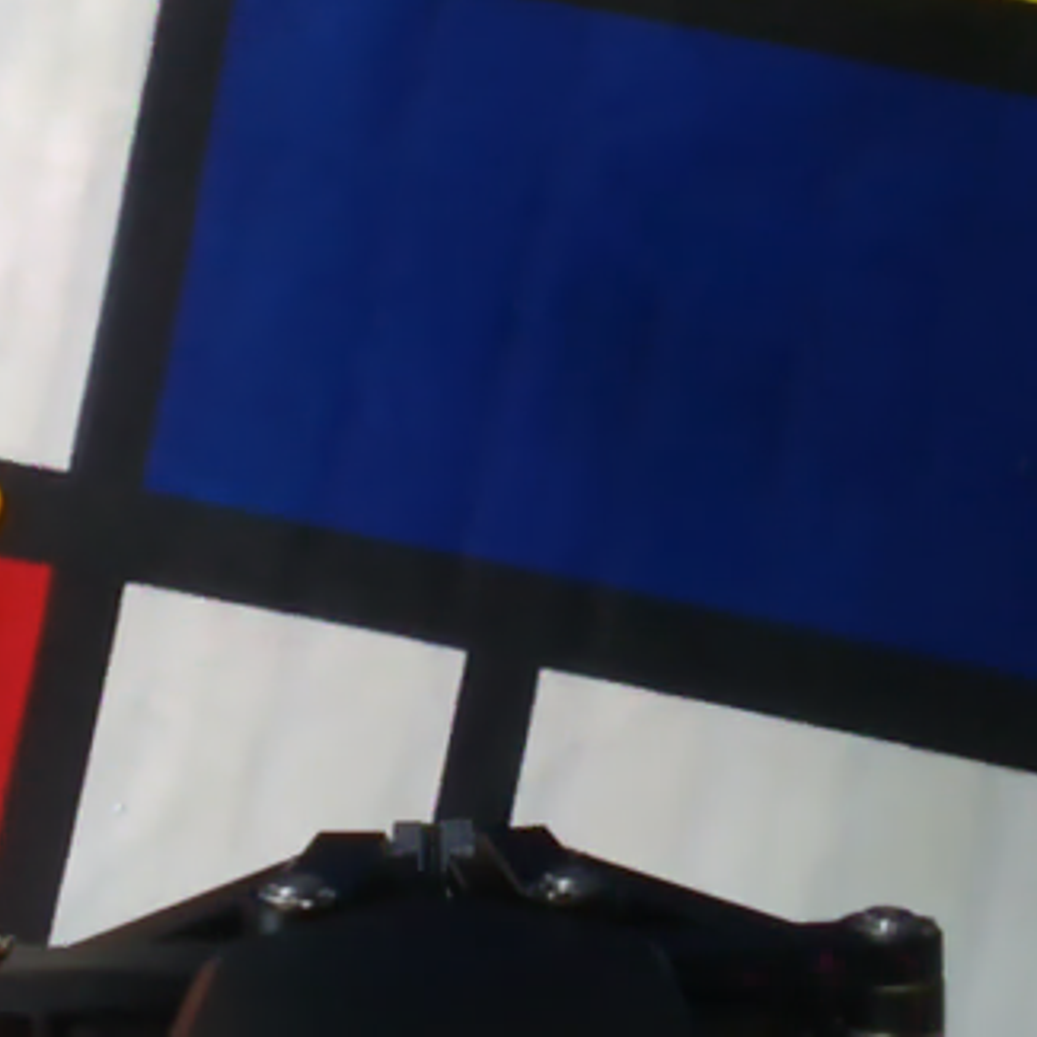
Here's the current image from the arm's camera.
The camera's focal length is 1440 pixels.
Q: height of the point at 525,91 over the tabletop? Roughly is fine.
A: About 0.00 meters.
